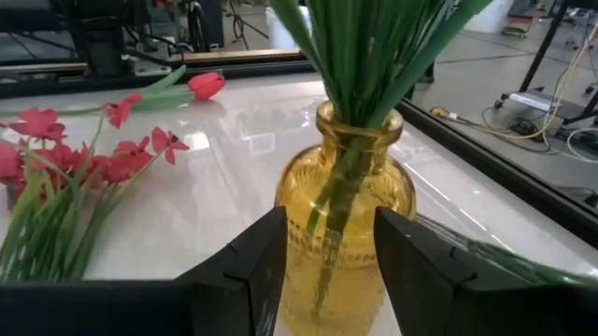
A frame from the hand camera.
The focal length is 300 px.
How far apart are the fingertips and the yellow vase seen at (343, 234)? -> 0.5in
